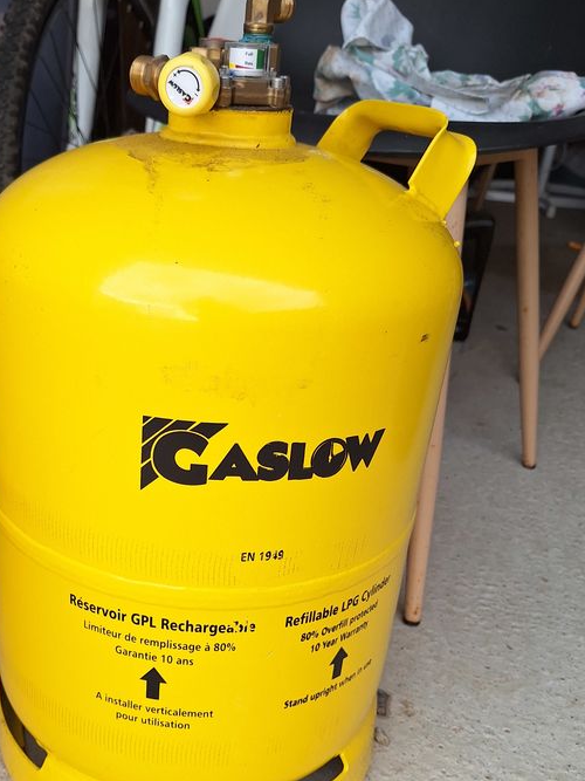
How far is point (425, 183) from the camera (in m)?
0.498
